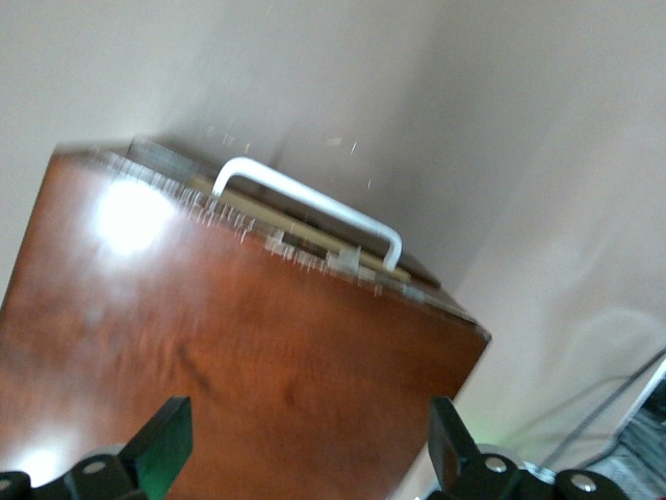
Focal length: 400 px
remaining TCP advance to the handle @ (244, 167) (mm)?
163 mm

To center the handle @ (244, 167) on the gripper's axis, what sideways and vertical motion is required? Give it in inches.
Left: 2.5 in and up: 4.6 in

